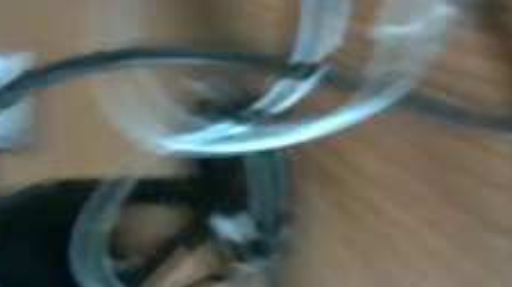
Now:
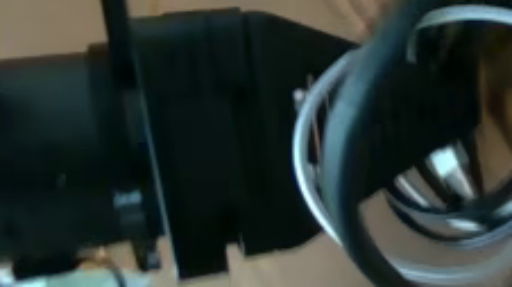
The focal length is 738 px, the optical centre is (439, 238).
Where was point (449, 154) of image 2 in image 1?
[226, 224]
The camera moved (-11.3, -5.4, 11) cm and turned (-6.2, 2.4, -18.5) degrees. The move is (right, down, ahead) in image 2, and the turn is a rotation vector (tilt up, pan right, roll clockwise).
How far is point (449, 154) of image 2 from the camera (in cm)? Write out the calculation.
Same point in image 1: (226, 224)
Lens distortion: small
With the camera's turn undone = (226, 224) rotated by (6.2, -2.4, 18.5) degrees = (218, 70)
Disparity in x = 218 − 449 = -231 px
Pixels from centre = 218 − 439 = -221 px
Depth = (focal length × move right − pixels from centre × move ahead) ÷ disparity = (738 × (-11.3) − (-221) × 11) ÷ (-231) = (-8339.4 − (-2431)) ÷ (-231) = -5908.4 ÷ (-231) = 25.6 cm
